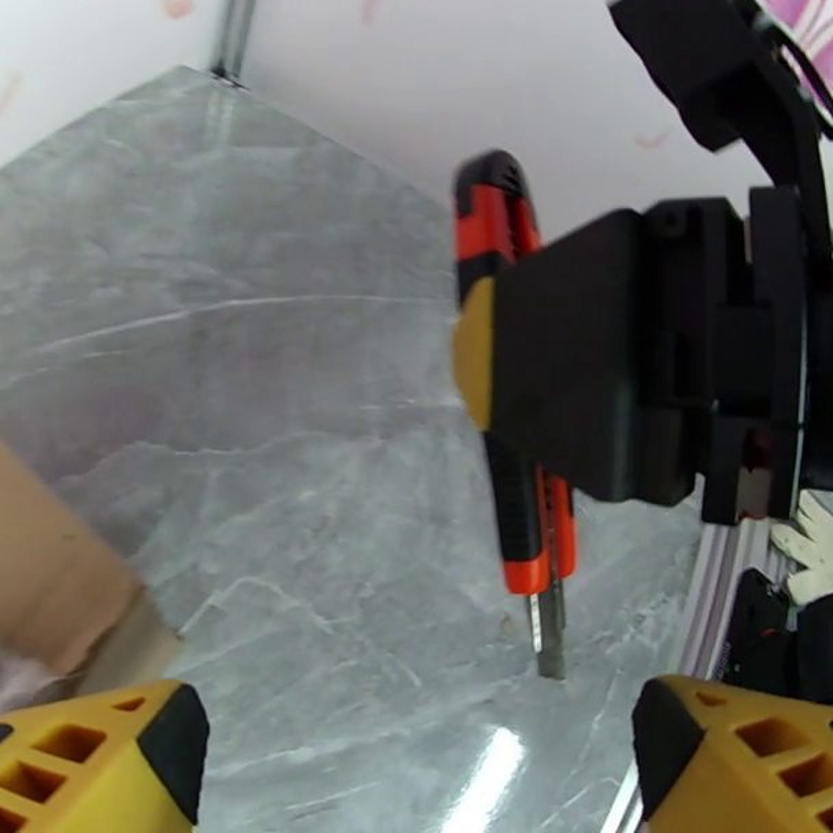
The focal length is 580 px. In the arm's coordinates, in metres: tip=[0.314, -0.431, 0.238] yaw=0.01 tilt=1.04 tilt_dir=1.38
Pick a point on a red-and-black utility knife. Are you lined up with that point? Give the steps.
Red-and-black utility knife: at (535, 526)
Going straight down, the gripper lands at: (292, 719)
Gap right in the image: about 0.042 m
Gap up in the image: about 0.052 m
Image right, in the arm's axes = (cos(yaw), sin(yaw)) = (cos(0.01), sin(0.01)) = (1.000, 0.010)
Image up, in the arm's axes = (-sin(yaw), cos(yaw)) = (-0.010, 1.000)
Move = gap right * image right + gap up * image up = 0.042 * (1.000, 0.010) + 0.052 * (-0.010, 1.000) = (0.041, 0.052) m
New position = tip + move = (0.314, -0.431) + (0.041, 0.052) = (0.355, -0.379) m
Length of the move = sqrt(0.041^2 + 0.052^2) = 0.066 m
Lined up (within 0.02 m)? 0.066 >= 0.02, so no
